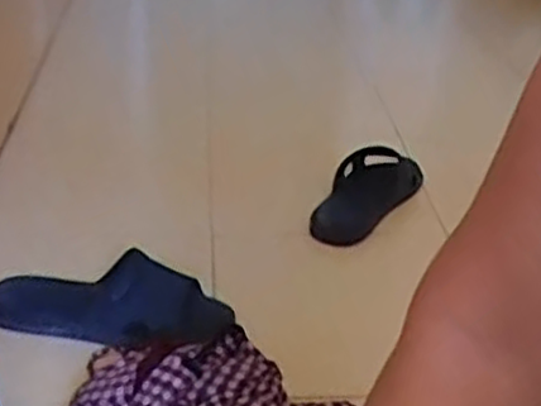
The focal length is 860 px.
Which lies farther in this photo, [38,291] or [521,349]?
[38,291]

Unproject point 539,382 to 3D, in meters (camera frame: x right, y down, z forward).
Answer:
(0.117, 0.078, 0.372)

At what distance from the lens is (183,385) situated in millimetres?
726

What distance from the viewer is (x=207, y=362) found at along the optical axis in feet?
2.447

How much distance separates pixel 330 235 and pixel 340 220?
0.032m

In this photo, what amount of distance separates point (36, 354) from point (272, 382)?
24.5cm

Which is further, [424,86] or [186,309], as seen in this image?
[424,86]

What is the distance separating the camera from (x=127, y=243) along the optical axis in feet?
7.077

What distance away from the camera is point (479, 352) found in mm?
367

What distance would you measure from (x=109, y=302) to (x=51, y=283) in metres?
0.101

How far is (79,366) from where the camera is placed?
84.8 centimetres

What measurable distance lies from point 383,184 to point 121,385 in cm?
52.5

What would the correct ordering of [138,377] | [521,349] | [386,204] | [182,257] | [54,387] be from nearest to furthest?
[521,349], [138,377], [54,387], [386,204], [182,257]

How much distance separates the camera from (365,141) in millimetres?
2594

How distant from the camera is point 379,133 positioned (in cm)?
261.9

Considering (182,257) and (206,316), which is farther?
(182,257)

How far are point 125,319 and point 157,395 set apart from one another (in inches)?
5.57

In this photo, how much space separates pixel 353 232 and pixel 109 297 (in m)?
0.331

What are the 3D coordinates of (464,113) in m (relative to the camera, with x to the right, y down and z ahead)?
(0.541, -0.250, 2.379)

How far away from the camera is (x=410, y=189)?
45.74 inches

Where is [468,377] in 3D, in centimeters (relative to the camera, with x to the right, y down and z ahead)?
(8.7, 7.6, 37.4)

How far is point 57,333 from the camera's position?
87.0 cm

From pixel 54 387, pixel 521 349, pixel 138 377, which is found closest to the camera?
pixel 521 349
